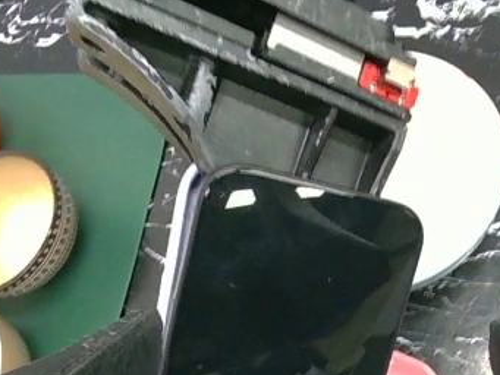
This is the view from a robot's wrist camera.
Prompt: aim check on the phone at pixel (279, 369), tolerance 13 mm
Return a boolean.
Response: false

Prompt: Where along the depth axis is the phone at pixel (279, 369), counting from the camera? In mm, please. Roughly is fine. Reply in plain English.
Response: Depth: 169 mm.

